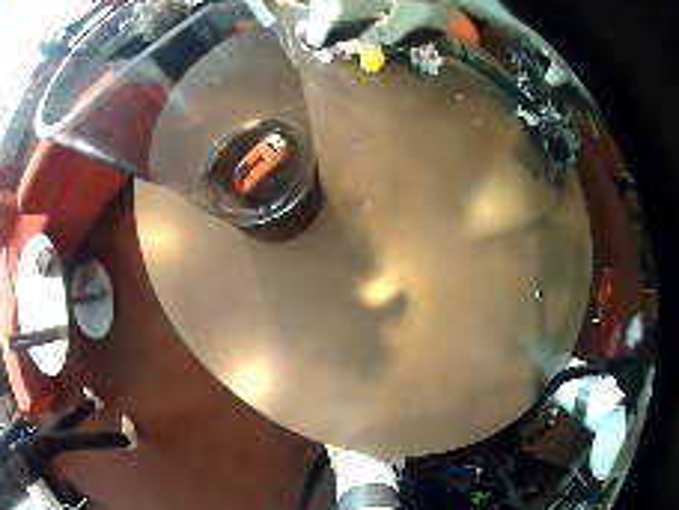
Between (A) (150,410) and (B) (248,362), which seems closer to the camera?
(B) (248,362)

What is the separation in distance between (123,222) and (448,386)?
1828 millimetres

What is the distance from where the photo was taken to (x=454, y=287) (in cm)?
29.0

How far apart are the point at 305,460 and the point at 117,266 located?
71.07 inches

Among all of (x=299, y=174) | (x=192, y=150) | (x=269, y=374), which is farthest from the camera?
(x=269, y=374)

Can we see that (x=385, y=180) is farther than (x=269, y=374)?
Yes

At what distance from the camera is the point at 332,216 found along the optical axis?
29.3 centimetres

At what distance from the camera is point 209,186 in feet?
0.403

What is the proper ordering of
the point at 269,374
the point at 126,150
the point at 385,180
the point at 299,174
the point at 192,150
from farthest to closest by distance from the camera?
the point at 385,180 → the point at 269,374 → the point at 299,174 → the point at 192,150 → the point at 126,150

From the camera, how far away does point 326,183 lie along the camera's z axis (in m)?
0.298

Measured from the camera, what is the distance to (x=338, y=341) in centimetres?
27.1

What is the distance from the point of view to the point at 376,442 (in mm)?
256

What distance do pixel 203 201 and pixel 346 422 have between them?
1.025ft

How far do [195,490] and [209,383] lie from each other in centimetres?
106.1

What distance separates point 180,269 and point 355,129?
32.1cm

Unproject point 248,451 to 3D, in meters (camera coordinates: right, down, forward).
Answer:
(-0.469, 1.176, 0.918)

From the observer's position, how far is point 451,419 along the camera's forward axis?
267 millimetres

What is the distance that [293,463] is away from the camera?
3.068 ft

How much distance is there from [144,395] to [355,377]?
5.360 feet

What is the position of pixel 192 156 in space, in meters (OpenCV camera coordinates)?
(-0.068, -0.055, 0.095)

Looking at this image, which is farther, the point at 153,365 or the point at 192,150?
the point at 153,365

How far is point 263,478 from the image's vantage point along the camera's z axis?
0.891 metres

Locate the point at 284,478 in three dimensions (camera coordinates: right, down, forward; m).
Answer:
(-0.228, 1.363, 0.908)
